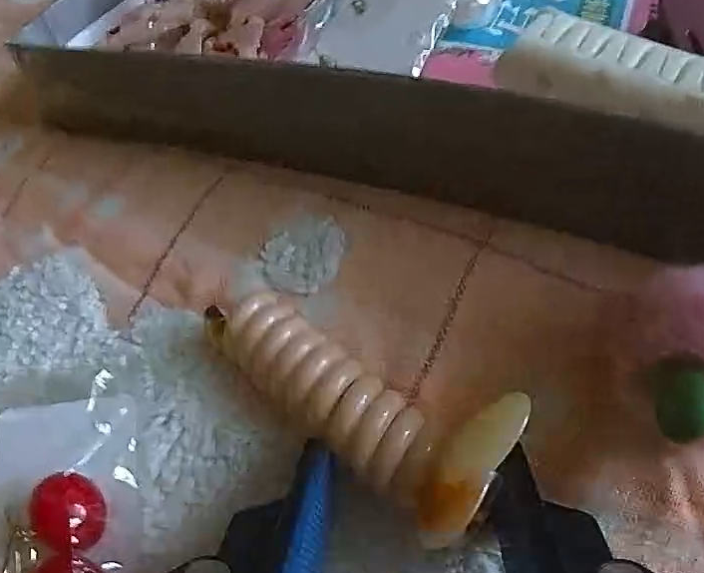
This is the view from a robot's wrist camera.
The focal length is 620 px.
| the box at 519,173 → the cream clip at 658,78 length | 1.5in. |
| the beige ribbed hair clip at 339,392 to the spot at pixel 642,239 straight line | 3.1in. |
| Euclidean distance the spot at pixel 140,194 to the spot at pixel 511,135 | 4.3in. |
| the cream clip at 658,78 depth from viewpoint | 4.6in. |
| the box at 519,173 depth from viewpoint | 5.3in. |
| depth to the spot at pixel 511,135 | 5.0in. |
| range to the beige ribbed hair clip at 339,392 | 4.6in. |
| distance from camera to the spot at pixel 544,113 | 4.7in. |
